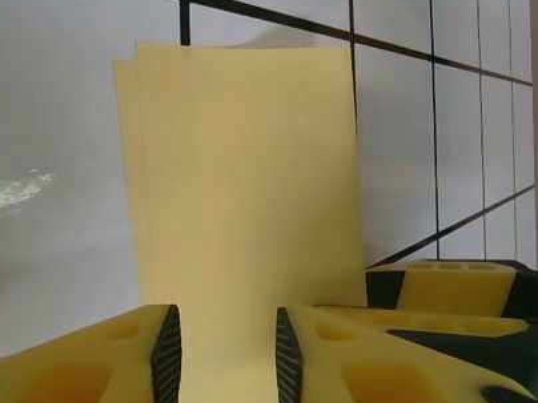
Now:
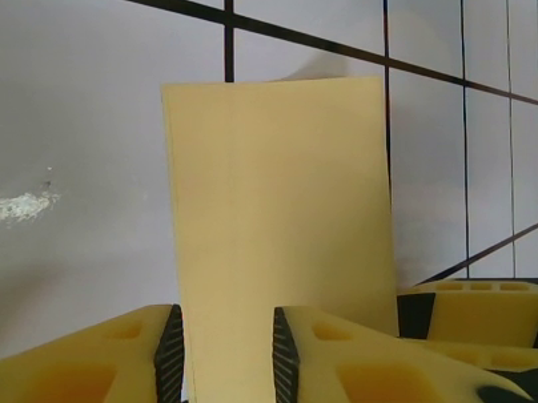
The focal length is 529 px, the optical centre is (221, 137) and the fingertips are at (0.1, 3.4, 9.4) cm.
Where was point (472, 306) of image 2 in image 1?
[441, 283]
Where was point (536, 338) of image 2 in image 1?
[503, 309]
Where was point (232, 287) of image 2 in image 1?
[194, 269]
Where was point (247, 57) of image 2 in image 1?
[203, 32]
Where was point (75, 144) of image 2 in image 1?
[22, 124]
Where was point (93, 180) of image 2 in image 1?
[43, 162]
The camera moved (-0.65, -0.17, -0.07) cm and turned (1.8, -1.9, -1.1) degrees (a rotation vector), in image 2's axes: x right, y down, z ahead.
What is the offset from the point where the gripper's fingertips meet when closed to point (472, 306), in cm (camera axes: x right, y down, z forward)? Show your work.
Same point in image 1: (441, 283)
Lens distortion: too large to triangulate
Depth ≈ 19.8 cm
Right of the camera = (x - centre x) × depth / focal length = (472 - 221) × 19.8 / 529 = 9.4 cm
Down from the camera = (y - centre y) × depth / focal length = (306 - 137) × 19.8 / 529 = 6.3 cm
From the fingertips = (right, down, depth) - fingertips = (9.4, 6.3, 19.8) - (0.1, 3.4, 9.4) = (9.3, 2.9, 10.4) cm
Would the fingertips close on that exact spot? no
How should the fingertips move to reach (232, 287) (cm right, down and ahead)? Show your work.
Same point in image 1: (194, 269)
Lens distortion: small
With the camera's turn undone = (194, 269) rotated by (-1.8, 1.9, 1.1) degrees = (209, 286)
Disparity in x = 209 - 232 = -23 px
Pixels from centre = 209 - 221 = -12 px
Depth = (focal length × move right - pixels from centre × move ahead) / disparity = (529 × (-0.65) - (-12) × (-0.07)) / (-23) = (-343.85 - 0.84) / (-23) = -344.69 / (-23) = 15.0 cm
Right of the camera = (x - centre x) × depth / focal length = (232 - 221) × 15.0 / 529 = 0.3 cm
Down from the camera = (y - centre y) × depth / focal length = (287 - 137) × 15.0 / 529 = 4.3 cm
From the fingertips = (right, down, depth) - fingertips = (0.3, 4.3, 15.0) - (0.1, 3.4, 9.4) = (0.2, 0.9, 5.6) cm
Would the fingertips close on that exact spot? no
